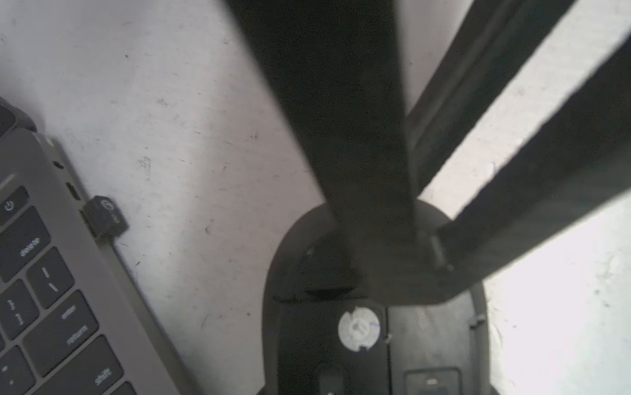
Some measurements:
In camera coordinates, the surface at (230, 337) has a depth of 11 cm.
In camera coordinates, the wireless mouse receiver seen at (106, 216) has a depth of 13 cm.
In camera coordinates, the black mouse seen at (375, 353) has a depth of 8 cm.
